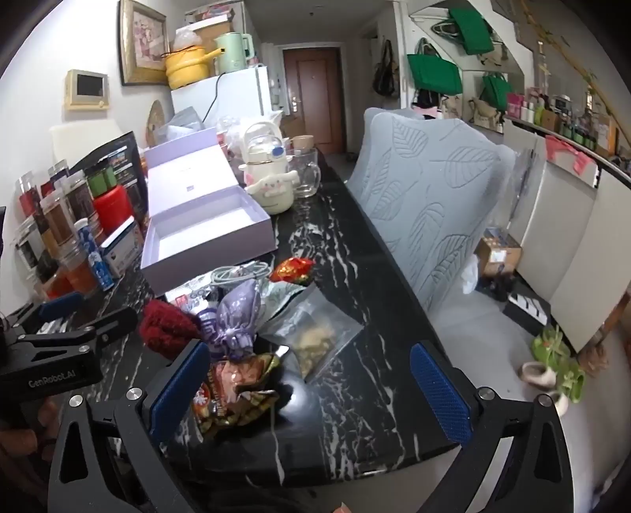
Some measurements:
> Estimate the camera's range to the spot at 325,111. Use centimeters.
340.1 cm
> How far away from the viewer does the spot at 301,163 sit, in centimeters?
50.3 cm
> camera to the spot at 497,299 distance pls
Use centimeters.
115.9 cm
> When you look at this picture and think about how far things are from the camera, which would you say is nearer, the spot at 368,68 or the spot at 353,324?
the spot at 353,324
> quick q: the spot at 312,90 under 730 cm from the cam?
yes
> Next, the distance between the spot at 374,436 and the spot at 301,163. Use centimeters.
51.1 cm
